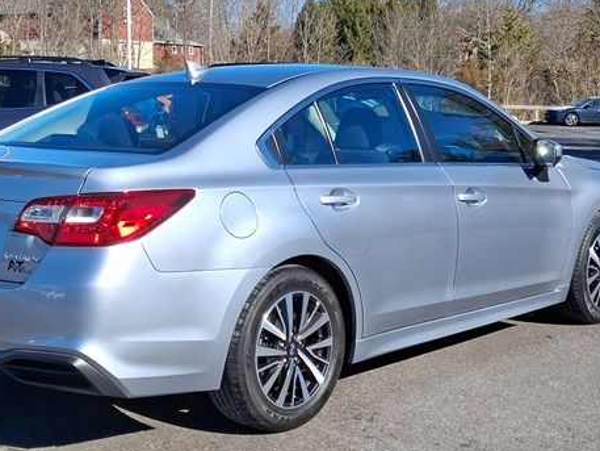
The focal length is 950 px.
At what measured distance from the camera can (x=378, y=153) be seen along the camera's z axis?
15.9 feet

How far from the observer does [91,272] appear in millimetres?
3580

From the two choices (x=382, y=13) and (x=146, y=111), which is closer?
(x=146, y=111)

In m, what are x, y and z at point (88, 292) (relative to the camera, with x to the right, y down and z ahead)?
(-0.80, 0.25, 3.57)

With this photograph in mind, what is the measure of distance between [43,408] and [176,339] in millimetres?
1154

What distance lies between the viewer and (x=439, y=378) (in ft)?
16.8

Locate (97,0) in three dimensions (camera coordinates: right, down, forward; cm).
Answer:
(-757, -841, 3517)

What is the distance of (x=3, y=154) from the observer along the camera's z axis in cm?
414

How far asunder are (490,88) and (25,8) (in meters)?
26.6

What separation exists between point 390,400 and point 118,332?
1.67 meters

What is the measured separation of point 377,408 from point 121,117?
6.21ft

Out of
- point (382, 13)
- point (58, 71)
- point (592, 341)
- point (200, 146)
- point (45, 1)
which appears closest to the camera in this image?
point (200, 146)

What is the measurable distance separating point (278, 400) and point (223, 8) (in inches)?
1622

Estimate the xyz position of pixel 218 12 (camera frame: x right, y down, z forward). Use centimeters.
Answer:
(-374, -976, 4336)

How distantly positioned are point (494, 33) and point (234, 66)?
48.3m

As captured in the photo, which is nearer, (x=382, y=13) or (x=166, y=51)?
(x=166, y=51)

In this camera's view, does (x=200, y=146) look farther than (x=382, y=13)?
No

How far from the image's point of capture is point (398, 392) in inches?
192

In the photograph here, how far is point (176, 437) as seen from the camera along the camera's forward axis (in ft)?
13.7

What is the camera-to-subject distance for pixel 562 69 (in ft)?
178

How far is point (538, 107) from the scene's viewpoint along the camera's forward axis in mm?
49925

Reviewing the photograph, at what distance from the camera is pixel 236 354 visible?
3956 mm

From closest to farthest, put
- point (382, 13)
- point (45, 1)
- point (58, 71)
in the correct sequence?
point (58, 71) < point (45, 1) < point (382, 13)
